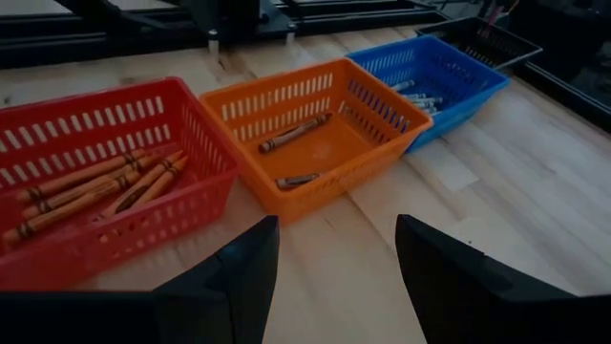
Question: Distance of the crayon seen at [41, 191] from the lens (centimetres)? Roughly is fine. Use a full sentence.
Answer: The crayon seen at [41, 191] lies at roughly 21 cm from the camera.

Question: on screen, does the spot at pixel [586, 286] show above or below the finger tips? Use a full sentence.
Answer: The spot at pixel [586, 286] appears below the finger tips in the camera image.

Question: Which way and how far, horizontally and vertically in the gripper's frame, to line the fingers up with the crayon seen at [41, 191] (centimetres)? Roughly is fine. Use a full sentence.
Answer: To line the gripper up with the crayon seen at [41, 191] in its own frame, it should move 19 cm to the left and 3 cm down.

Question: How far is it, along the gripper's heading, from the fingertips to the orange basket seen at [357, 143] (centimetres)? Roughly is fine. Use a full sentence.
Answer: Along where the gripper points, the separation between its tips and the orange basket seen at [357, 143] is 20 cm.

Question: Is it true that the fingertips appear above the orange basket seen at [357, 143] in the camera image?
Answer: No.

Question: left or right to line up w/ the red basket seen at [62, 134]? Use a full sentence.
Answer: From the hand's current position, the red basket seen at [62, 134] is to the left.

